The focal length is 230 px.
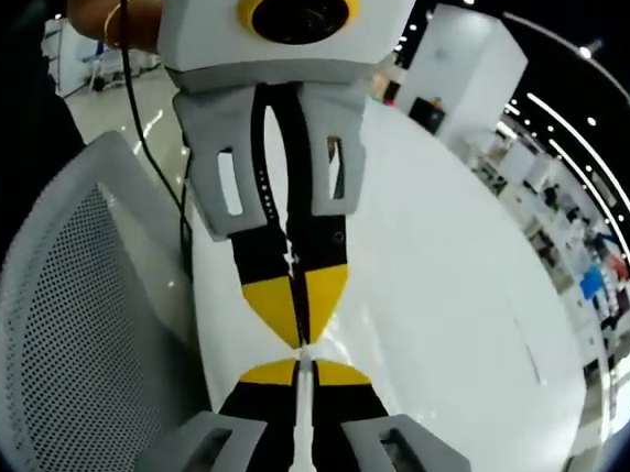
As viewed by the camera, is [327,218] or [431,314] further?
[431,314]

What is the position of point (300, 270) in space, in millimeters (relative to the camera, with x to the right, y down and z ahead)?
(-7, 16, 109)

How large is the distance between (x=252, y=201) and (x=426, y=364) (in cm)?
28.0

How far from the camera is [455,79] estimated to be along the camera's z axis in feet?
5.564

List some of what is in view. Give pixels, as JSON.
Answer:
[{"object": "mesh chair", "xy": [71, 328]}]

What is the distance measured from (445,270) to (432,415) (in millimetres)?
250

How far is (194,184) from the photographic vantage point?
86 millimetres

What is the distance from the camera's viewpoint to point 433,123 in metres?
2.027

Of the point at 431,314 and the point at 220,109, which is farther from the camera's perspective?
the point at 431,314

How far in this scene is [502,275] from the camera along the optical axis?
43.7 cm

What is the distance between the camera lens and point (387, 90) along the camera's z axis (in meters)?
2.684

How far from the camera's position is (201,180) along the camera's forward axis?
86 mm

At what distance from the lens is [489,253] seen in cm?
47.5

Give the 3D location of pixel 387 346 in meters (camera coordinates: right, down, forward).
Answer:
(0.085, 0.127, 0.242)

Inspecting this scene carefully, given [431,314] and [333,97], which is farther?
[431,314]

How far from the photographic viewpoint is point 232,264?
0.251m

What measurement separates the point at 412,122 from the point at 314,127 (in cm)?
141.6

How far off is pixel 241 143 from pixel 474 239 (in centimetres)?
58.6
